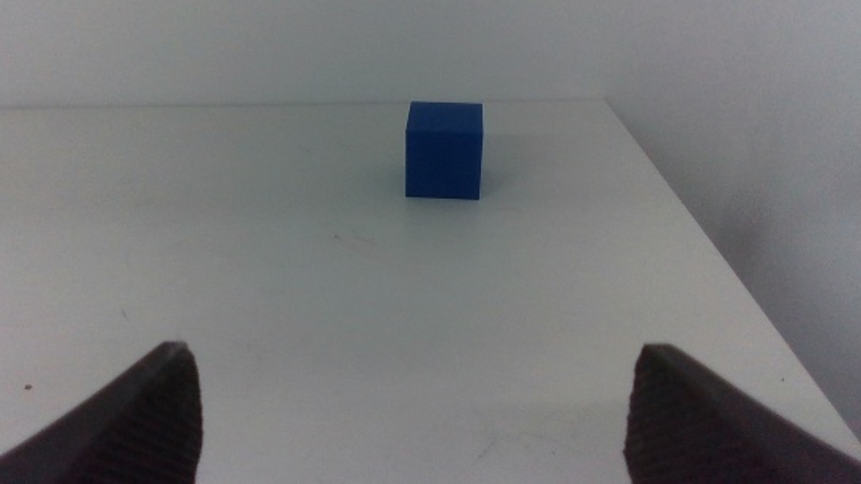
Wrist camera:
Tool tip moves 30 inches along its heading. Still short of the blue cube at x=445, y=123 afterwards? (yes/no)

no

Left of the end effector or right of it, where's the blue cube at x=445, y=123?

right

